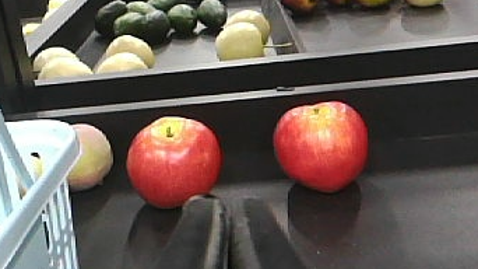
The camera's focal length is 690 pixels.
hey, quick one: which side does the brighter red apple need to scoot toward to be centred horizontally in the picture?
left

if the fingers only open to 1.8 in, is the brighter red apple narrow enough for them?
No.

